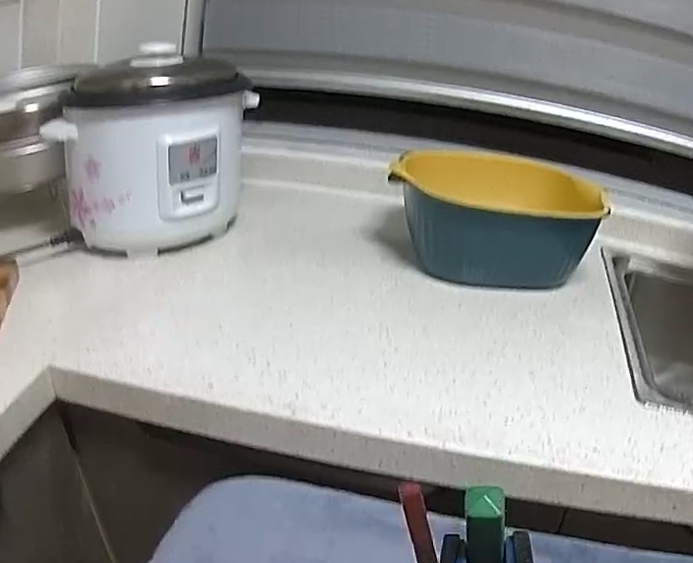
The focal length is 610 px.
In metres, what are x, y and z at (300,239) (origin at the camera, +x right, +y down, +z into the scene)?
(-0.063, -0.057, 0.823)

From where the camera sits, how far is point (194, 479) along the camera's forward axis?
0.563 metres

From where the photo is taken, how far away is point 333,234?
84.8cm

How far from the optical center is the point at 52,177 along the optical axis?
802mm

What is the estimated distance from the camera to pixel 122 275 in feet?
2.351

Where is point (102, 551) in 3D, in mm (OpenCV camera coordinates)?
(-322, 314, 665)

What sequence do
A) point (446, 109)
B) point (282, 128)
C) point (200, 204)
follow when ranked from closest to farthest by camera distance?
1. point (200, 204)
2. point (446, 109)
3. point (282, 128)

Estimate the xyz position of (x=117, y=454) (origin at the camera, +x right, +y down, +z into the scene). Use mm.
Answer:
(-247, 167, 587)

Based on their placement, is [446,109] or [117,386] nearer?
[117,386]

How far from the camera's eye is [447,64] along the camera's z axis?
36.94 inches

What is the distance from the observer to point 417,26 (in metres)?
0.925

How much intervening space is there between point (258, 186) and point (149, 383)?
1.846 feet

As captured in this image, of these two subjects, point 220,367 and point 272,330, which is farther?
point 272,330

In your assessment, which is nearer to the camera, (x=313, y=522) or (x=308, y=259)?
(x=313, y=522)

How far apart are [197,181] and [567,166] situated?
0.618 m

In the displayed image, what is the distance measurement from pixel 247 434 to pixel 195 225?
1.120 ft

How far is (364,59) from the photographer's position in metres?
0.973

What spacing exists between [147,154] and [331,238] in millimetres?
280

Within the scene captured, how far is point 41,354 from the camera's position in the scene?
1.830 feet

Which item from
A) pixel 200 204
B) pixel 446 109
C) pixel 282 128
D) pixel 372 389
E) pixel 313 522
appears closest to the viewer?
pixel 313 522

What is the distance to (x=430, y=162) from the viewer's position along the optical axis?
0.823 m

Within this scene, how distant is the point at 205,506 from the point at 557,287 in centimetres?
50.2

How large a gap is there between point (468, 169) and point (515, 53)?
0.771 ft
